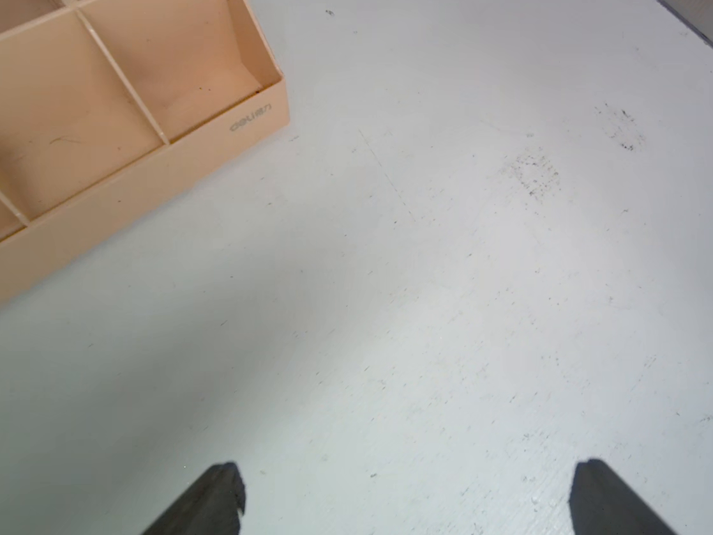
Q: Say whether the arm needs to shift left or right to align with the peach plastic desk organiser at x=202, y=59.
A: Left
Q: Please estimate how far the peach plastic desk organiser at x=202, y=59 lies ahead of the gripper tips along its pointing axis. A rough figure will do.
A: 26cm
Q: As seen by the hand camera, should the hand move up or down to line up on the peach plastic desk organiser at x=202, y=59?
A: Up
